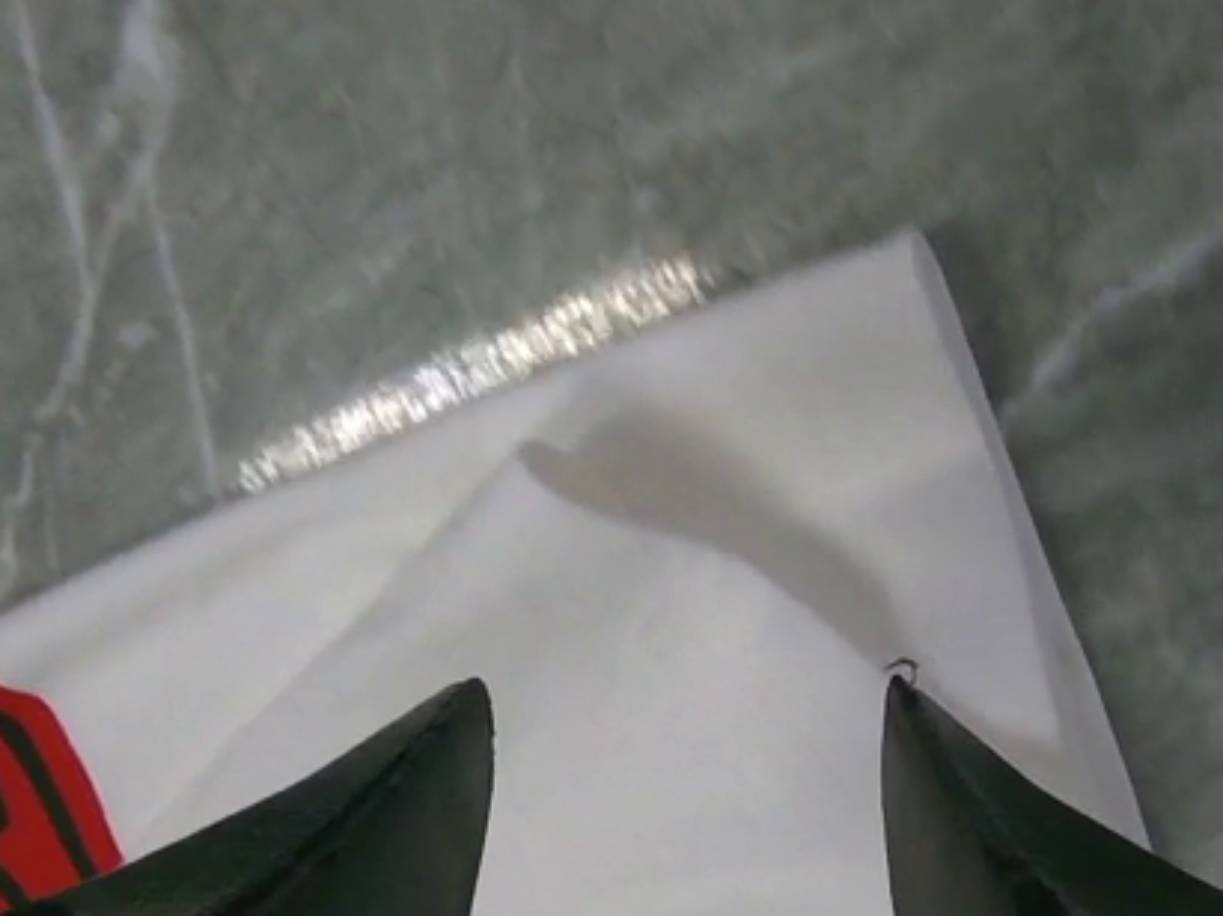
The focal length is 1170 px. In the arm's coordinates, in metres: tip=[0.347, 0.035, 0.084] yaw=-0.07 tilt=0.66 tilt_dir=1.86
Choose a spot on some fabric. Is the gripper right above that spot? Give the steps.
Fabric: pixel (688, 539)
Where the gripper would land: (803, 570)
Gap right in the picture ≈ -0.022 m
Gap up in the picture ≈ 0.005 m
Picture right, in the arm's axes = (cos(yaw), sin(yaw)) = (cos(-0.07), sin(-0.07)) = (0.998, -0.070)
Picture up, in the arm's axes = (-sin(yaw), cos(yaw)) = (0.070, 0.998)
Move = gap right * picture right + gap up * picture up = -0.022 * (0.998, -0.070) + 0.005 * (0.070, 0.998) = (-0.022, 0.007) m
Target = tip + move = (0.347, 0.035) + (-0.022, 0.007) = (0.325, 0.042) m
Distance to move = sqrt((-0.022)^2 + 0.007^2) = 0.023 m
Lined up (within 0.02 m)? 0.023 >= 0.02, so no
